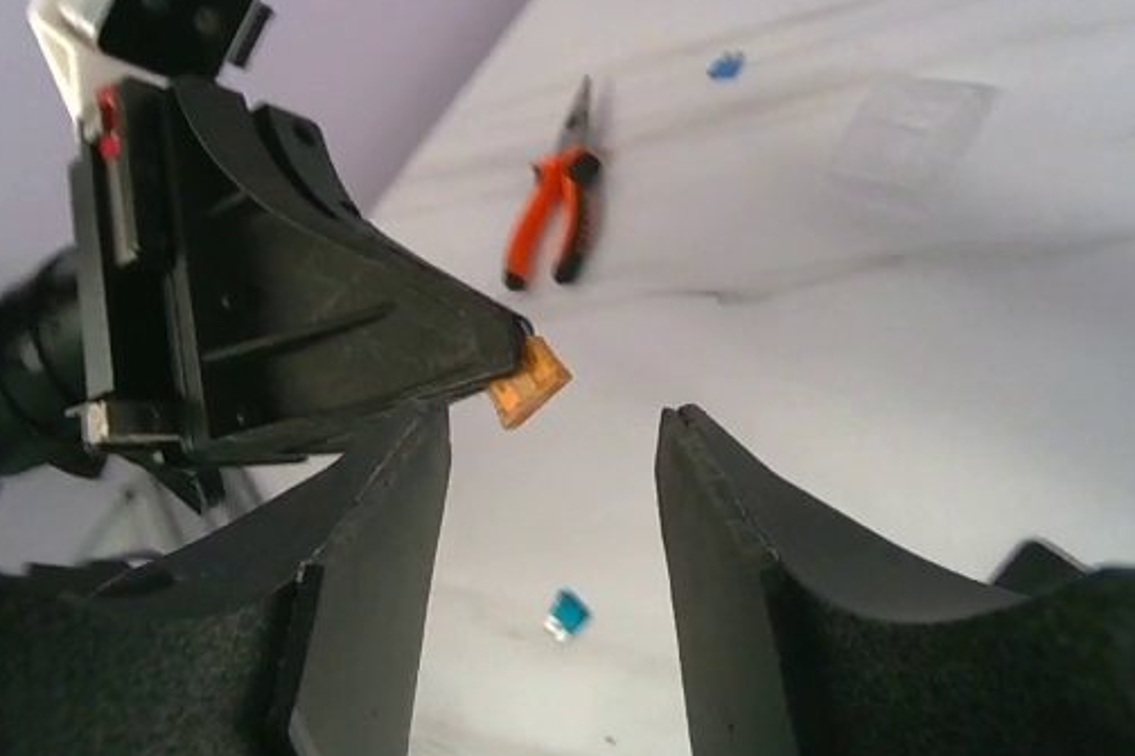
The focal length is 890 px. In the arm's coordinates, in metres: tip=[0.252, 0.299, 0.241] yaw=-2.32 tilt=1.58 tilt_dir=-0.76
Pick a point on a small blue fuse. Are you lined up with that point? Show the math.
Small blue fuse: at (569, 614)
Going straight down, the gripper lands at: (966, 733)
Gap right in the image ≈ -0.159 m
Gap up in the image ≈ 0.076 m
Image right, in the arm's axes = (cos(yaw), sin(yaw)) = (cos(-2.32), sin(-2.32)) = (-0.681, -0.732)
Image up, in the arm's axes = (-sin(yaw), cos(yaw)) = (0.732, -0.681)
Move = gap right * image right + gap up * image up = -0.159 * (-0.681, -0.732) + 0.076 * (0.732, -0.681) = (0.164, 0.065) m
New position = tip + move = (0.252, 0.299) + (0.164, 0.065) = (0.416, 0.364) m
Distance to move = sqrt(0.164^2 + 0.065^2) = 0.176 m
Lined up (within 0.02 m)? 0.176 >= 0.02, so no
